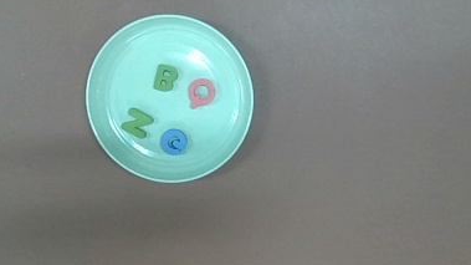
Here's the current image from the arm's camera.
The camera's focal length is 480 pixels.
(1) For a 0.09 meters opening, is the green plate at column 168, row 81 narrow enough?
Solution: No.
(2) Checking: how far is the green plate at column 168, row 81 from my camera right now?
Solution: The depth is 58.6 centimeters.
